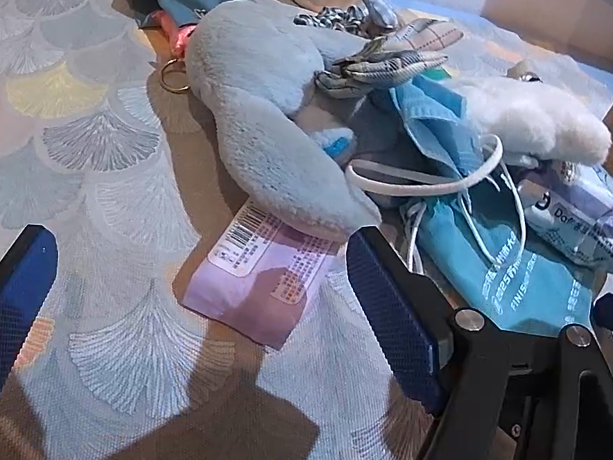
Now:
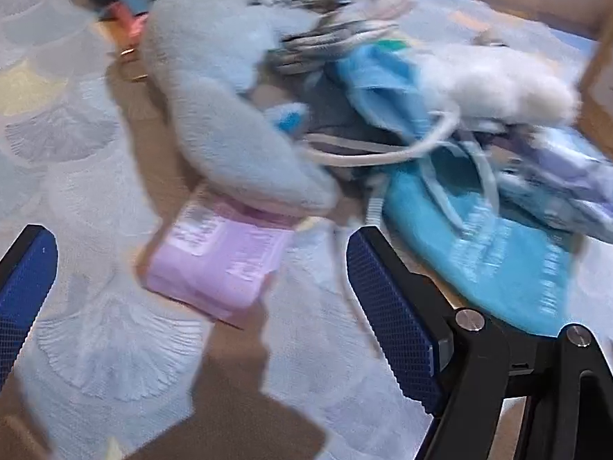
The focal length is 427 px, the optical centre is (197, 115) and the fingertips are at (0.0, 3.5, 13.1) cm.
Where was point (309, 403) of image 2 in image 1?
[338, 428]
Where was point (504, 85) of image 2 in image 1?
[543, 121]
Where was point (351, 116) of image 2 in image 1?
[392, 144]
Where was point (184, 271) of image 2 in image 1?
[225, 291]
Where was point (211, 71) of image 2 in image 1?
[260, 90]
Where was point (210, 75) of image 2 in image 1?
[259, 94]
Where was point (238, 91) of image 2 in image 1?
[286, 112]
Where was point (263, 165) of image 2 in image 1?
[310, 188]
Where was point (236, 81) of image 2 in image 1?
[284, 102]
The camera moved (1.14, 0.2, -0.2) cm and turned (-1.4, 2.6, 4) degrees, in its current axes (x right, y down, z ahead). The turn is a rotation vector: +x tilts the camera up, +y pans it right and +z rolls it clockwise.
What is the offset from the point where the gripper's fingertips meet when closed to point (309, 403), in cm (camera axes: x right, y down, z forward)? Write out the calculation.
In image 1: (338, 428)
Lens distortion: too large to triangulate
Depth: about 11.5 cm
Right of the camera: about 3.7 cm
Down from the camera: about 9.6 cm
Offset = (right, down, depth) - fingertips = (3.7, 9.6, 11.5) - (0.0, 3.5, 13.1) = (3.7, 6.1, -1.6) cm
Is that point where the fingertips would close? no
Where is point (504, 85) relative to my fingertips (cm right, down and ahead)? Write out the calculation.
In image 1: (543, 121)
Lens distortion: too large to triangulate
Depth: about 14.7 cm
Right of the camera: about 13.0 cm
Down from the camera: about -1.3 cm
Offset = (right, down, depth) - fingertips = (13.0, -1.3, 14.7) - (0.0, 3.5, 13.1) = (13.0, -4.8, 1.6) cm
Is that point where the fingertips would close? no
